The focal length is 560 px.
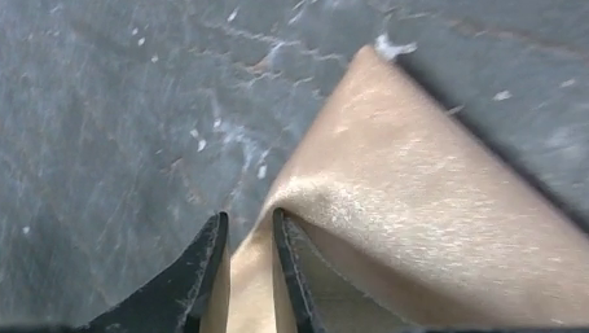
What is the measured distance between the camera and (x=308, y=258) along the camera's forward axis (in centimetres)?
10.9

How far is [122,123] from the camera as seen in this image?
225 millimetres

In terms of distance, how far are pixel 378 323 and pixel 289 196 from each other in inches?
2.90

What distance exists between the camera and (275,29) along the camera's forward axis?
167mm

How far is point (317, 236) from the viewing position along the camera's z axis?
0.14 meters

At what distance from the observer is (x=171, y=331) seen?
0.07m

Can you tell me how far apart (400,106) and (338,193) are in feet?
0.08

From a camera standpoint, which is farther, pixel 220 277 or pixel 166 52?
pixel 166 52

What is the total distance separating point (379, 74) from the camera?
0.452 ft

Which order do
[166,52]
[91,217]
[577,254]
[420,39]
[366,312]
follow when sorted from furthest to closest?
[91,217]
[166,52]
[420,39]
[577,254]
[366,312]

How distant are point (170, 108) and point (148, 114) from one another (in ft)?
0.05

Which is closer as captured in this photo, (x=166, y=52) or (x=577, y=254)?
(x=577, y=254)

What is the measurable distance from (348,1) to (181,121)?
77 mm

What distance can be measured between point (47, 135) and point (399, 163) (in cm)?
21.0

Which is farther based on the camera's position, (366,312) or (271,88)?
(271,88)

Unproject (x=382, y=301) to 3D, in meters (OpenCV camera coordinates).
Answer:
(0.020, 0.031, 0.131)

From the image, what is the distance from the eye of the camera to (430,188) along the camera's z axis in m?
0.12

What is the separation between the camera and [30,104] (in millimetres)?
293

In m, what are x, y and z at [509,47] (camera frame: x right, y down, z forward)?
(0.044, -0.025, 0.118)

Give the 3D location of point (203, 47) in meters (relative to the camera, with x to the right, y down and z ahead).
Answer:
(-0.031, -0.041, 0.190)

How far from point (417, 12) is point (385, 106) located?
0.077 feet

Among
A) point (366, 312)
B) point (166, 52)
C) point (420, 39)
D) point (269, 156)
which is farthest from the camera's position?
point (166, 52)

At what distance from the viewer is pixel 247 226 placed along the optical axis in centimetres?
16.8
